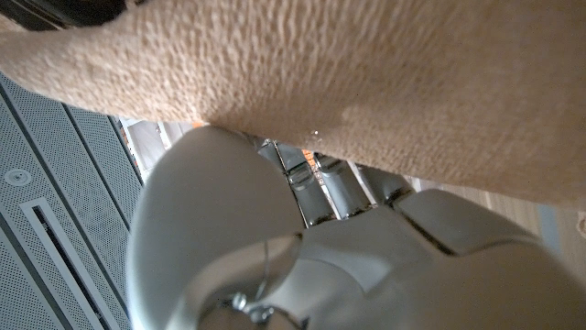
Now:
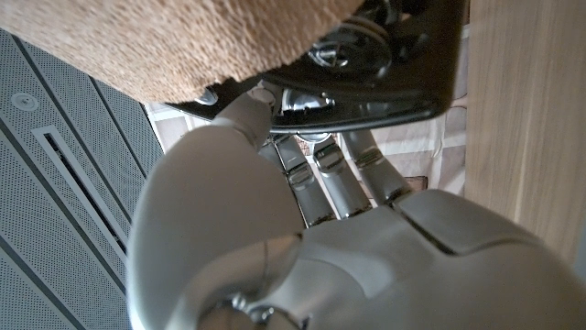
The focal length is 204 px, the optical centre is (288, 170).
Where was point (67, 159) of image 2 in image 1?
[54, 231]
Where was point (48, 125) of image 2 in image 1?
[39, 197]
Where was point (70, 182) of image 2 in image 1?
[55, 257]
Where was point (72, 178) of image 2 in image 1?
[57, 252]
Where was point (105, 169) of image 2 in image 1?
[94, 238]
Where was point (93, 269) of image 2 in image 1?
out of view
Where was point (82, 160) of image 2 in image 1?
[70, 232]
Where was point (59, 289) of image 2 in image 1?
out of view
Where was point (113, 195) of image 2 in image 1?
[99, 266]
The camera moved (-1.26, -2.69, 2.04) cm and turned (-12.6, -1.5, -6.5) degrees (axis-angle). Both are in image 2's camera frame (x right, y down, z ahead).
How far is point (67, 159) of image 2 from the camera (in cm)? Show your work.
Match in image 1: (54, 231)
Lens distortion: small
Without the rotation = (54, 231) rotated by (12.6, 1.5, 6.5) degrees = (69, 159)
Disparity in x = 69 - 67 = 2 px, too small to triangulate
Depth ≈ 98.0 cm
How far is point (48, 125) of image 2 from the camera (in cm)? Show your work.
Match in image 1: (39, 197)
Lens distortion: small
Without the rotation = (39, 197) rotated by (12.6, 1.5, 6.5) degrees = (51, 124)
Disparity in x = 51 - 48 = 3 px, too small to triangulate
Depth ≈ 93.7 cm
